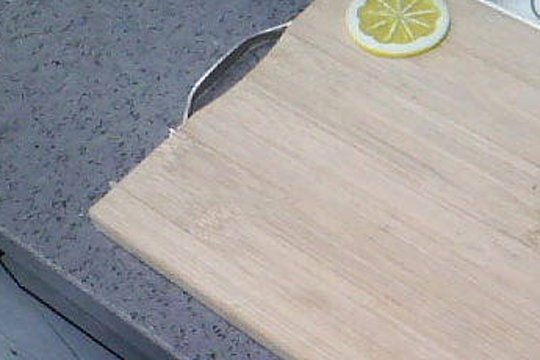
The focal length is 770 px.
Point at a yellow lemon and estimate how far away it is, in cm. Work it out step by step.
Position in the image: (396, 19)
Endpoints: (346, 19), (448, 19)
Apparent span = 448 - 346 = 102 px
Actual span ≈ 5.7 cm
Depth = focal length * actual span / apparent span = 770 * 5.7 / 102 = 43.0 cm
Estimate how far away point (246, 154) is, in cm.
39.5
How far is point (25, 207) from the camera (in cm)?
39.9
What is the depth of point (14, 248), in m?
0.40
